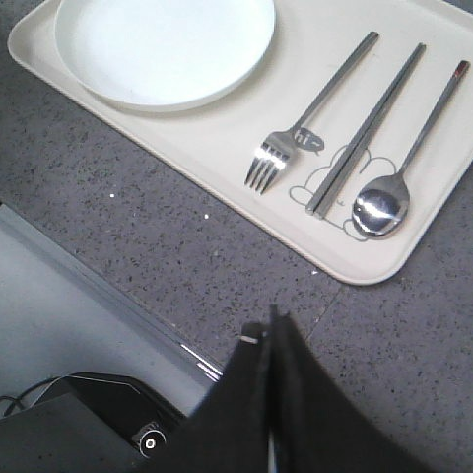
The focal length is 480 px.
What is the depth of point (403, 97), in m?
0.397
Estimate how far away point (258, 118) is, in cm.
38.9
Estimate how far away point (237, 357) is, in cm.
9.4
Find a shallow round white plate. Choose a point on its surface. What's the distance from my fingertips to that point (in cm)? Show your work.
Where the fingertips would meet: at (275, 358), depth ≈ 11.7 cm
Shallow round white plate: at (149, 54), depth ≈ 41.7 cm
Ahead = object depth - fingertip depth = 41.7 - 11.7 = 30.0 cm
Right of the fingertips ≈ -10.0 cm
Down from the fingertips ≈ -17.7 cm
Total distance = sqrt(ahead^2 + right^2 + down^2) = sqrt(30.0^2 + (-10.0)^2 + (-17.7)^2) = 36.2 cm
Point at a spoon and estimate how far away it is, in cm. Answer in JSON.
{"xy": [380, 206], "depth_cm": 35.1}
